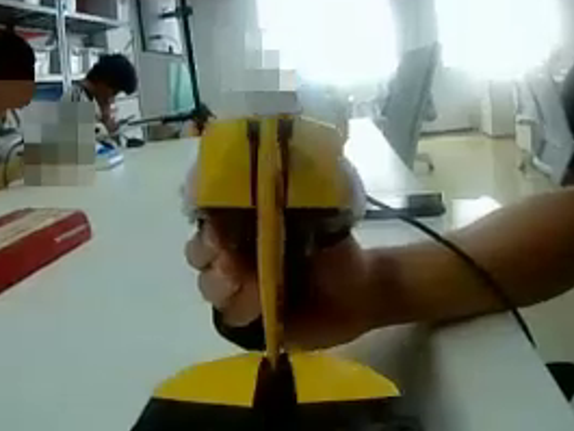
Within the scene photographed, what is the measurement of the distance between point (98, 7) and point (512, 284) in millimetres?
4678

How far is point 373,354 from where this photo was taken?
0.32 m

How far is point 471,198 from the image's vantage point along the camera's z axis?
9.739 ft

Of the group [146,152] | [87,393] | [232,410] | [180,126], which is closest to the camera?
[232,410]

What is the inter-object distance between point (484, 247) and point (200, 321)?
0.816 feet

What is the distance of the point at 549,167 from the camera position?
1.93 metres

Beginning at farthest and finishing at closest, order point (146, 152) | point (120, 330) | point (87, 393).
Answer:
point (146, 152) > point (120, 330) > point (87, 393)

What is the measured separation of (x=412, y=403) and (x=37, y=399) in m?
0.26

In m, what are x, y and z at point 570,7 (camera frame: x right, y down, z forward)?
(3.283, -2.246, 4.093)

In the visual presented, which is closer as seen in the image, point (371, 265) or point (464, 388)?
point (464, 388)

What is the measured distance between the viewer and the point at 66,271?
54.3cm

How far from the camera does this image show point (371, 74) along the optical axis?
459.1 cm

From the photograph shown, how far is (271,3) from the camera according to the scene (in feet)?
15.14

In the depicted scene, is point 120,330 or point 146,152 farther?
point 146,152

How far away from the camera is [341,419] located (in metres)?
0.09

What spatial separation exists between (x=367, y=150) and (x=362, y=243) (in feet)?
2.06

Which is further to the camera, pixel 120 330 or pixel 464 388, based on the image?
pixel 120 330

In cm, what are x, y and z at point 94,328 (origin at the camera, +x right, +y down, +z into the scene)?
(-18.0, 11.1, 39.7)

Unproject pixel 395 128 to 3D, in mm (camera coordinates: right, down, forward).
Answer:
(292, -229, 1193)

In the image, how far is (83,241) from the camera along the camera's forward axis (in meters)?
0.65

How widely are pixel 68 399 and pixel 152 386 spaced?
6.5cm

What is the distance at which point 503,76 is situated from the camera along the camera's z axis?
4425mm

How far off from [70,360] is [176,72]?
6.457 feet
